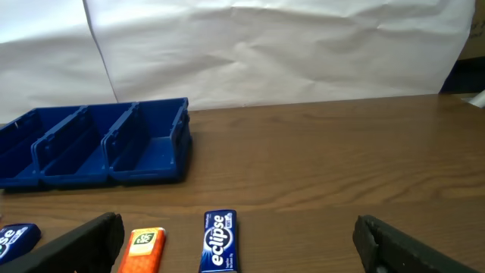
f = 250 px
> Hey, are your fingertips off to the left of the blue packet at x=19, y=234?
no
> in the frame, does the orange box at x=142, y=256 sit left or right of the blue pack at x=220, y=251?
left
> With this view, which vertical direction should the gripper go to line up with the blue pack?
down
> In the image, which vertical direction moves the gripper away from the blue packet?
up
